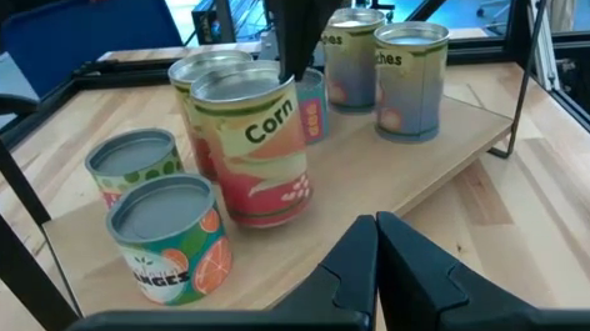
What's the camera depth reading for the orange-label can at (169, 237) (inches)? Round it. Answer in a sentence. The orange-label can at (169, 237) is at a depth of 9 inches.
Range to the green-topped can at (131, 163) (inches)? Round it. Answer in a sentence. The range from the camera to the green-topped can at (131, 163) is 12 inches.
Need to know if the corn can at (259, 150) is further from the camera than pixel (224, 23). Nope.
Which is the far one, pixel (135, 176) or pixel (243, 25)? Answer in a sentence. Checking pixel (135, 176) against pixel (243, 25), the farther from the camera turns out to be pixel (243, 25).
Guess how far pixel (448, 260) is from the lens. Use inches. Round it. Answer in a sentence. Relative to the camera, pixel (448, 260) sits at a depth of 3 inches.
